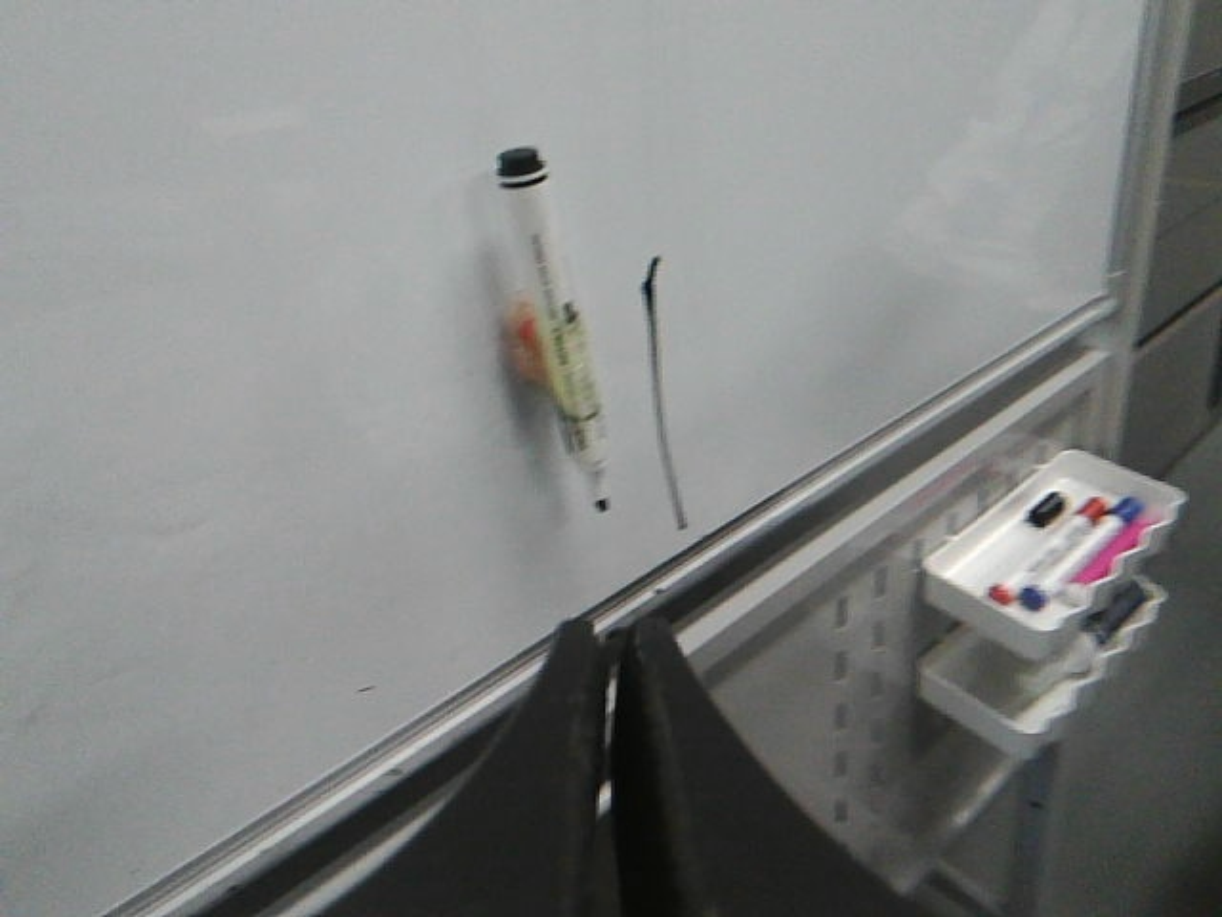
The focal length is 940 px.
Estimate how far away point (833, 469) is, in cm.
48.4
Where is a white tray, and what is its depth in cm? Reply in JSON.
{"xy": [986, 553], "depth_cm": 63.3}
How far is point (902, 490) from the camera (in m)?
0.55
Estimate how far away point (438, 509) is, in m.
0.32
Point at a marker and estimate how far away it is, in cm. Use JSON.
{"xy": [520, 167], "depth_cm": 27.8}
